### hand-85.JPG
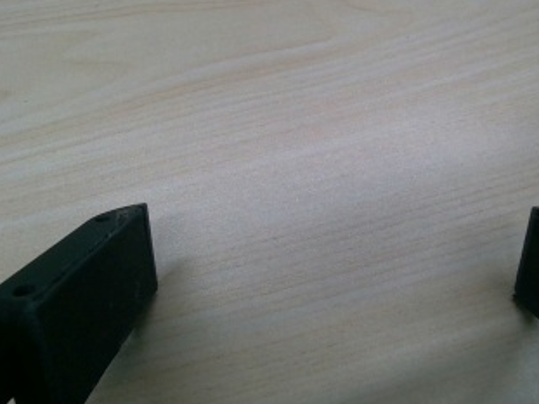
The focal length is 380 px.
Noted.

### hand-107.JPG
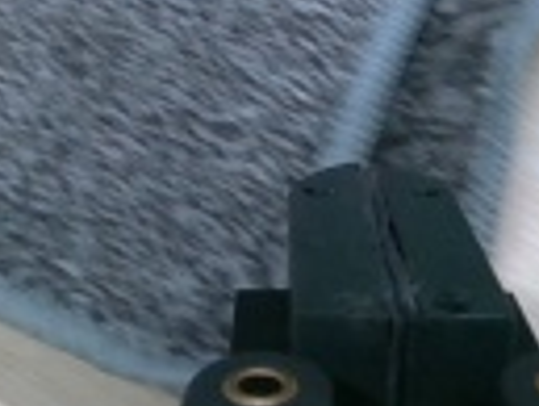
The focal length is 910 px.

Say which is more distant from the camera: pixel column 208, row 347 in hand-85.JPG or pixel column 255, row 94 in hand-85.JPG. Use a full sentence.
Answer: Measured from the camera, the farther of pixel column 208, row 347 in hand-85.JPG and pixel column 255, row 94 in hand-85.JPG is pixel column 255, row 94 in hand-85.JPG.
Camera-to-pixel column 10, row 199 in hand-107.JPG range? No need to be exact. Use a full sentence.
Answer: The distance between the lens and pixel column 10, row 199 in hand-107.JPG is 14 centimetres.
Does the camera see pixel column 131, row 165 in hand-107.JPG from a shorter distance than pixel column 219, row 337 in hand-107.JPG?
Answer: nope
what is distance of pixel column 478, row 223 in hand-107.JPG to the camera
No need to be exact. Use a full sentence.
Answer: Along the camera's viewing axis, pixel column 478, row 223 in hand-107.JPG is 14 centimetres out.
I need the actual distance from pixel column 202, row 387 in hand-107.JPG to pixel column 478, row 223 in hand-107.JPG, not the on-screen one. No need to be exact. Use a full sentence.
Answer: From pixel column 202, row 387 in hand-107.JPG to pixel column 478, row 223 in hand-107.JPG it is 8 centimetres.
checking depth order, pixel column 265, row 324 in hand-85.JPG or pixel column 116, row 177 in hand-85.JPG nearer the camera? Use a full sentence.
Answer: For pixel column 265, row 324 in hand-85.JPG versus pixel column 116, row 177 in hand-85.JPG, closer to the camera is pixel column 265, row 324 in hand-85.JPG.
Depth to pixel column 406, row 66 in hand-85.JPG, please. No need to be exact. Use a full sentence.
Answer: Pixel column 406, row 66 in hand-85.JPG sits 13 centimetres from the camera.
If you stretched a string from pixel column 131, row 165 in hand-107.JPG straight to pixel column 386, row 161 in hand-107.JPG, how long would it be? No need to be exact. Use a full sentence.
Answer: A straight line from pixel column 131, row 165 in hand-107.JPG to pixel column 386, row 161 in hand-107.JPG would be 4 centimetres long.
